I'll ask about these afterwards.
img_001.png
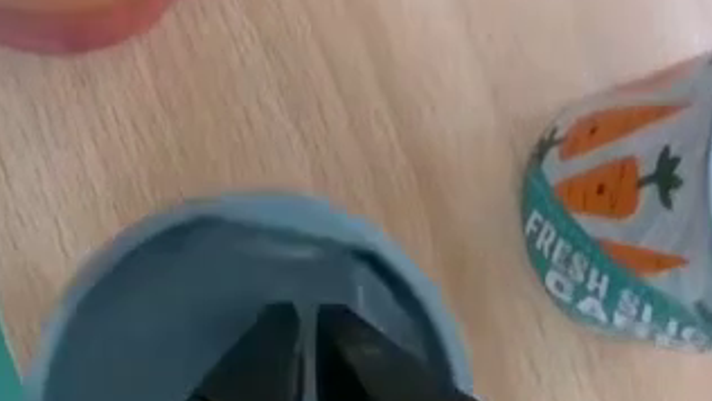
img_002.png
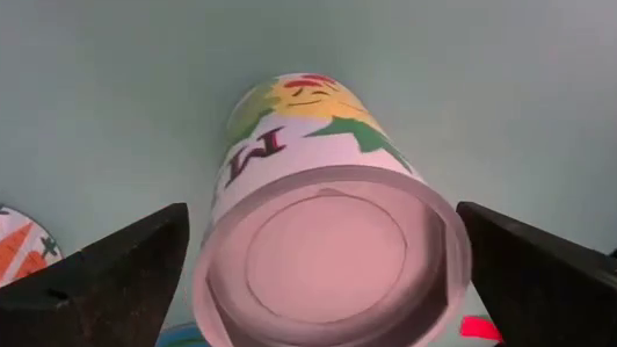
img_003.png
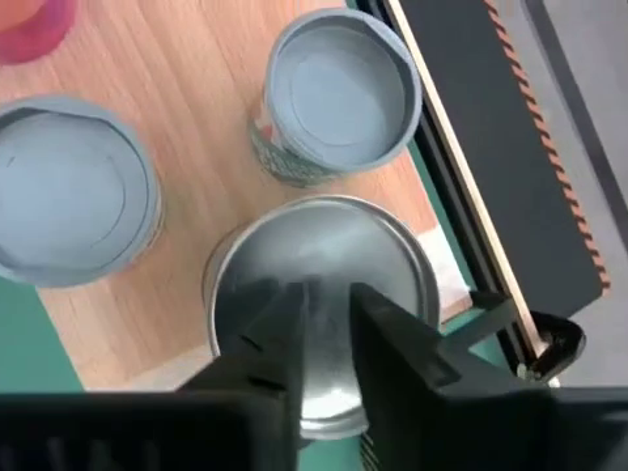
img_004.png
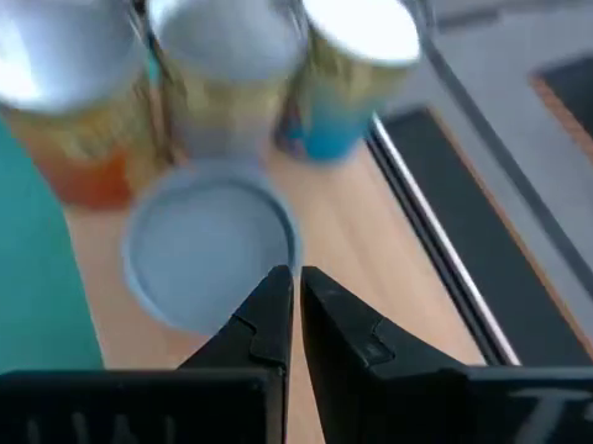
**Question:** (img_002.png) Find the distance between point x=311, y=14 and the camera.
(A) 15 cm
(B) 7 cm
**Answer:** (A) 15 cm

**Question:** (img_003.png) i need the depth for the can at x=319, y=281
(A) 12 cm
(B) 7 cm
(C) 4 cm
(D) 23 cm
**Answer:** (A) 12 cm

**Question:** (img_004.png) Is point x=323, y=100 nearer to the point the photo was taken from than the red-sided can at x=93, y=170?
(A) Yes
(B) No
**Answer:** (B) No

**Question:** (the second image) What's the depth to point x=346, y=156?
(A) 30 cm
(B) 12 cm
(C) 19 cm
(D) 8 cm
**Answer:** (D) 8 cm

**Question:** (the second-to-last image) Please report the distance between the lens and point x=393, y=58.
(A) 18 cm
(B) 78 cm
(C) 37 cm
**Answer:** (A) 18 cm

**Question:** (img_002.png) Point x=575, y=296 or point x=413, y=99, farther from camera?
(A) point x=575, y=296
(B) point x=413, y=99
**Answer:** (B) point x=413, y=99

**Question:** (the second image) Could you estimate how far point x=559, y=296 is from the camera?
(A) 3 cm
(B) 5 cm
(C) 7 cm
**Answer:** (C) 7 cm

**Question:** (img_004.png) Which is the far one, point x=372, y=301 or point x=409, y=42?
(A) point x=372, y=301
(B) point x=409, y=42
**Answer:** (A) point x=372, y=301

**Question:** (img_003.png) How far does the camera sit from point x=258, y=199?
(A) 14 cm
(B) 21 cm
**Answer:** (B) 21 cm

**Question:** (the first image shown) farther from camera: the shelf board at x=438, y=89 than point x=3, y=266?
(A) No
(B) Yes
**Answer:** (B) Yes

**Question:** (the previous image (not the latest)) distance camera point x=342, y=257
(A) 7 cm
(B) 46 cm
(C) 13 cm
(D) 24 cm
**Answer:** (C) 13 cm

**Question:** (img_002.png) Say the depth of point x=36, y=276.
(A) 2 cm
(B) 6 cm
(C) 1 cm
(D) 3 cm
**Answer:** (B) 6 cm

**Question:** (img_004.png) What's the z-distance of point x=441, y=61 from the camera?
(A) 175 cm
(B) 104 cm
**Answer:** (A) 175 cm

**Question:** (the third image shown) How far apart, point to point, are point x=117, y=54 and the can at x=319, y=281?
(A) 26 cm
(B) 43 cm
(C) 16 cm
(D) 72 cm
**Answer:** (C) 16 cm

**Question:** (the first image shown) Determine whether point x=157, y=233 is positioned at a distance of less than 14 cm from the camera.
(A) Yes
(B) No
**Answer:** (A) Yes

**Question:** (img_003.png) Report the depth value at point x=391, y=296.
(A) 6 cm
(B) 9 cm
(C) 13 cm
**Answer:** (C) 13 cm

